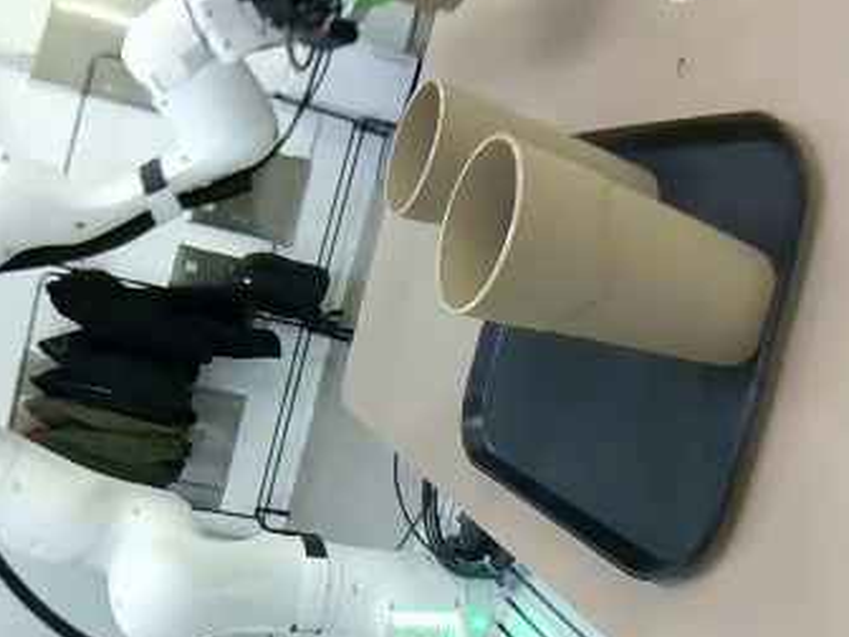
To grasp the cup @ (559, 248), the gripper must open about 7.6 centimetres.
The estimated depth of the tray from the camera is 55.1 centimetres.
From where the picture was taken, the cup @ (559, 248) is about 38.3 centimetres away.
